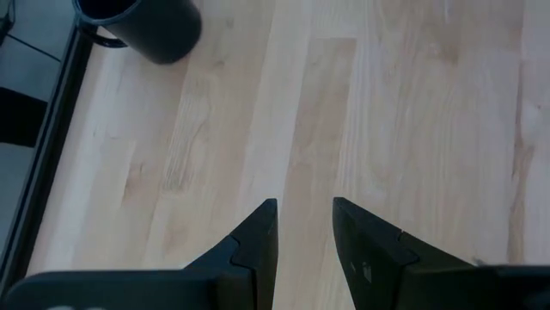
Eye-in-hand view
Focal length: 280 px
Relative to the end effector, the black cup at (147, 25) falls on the left.
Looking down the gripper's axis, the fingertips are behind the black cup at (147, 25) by 0.203 meters.
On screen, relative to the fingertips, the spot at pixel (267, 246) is lower.
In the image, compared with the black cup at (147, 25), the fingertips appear lower.
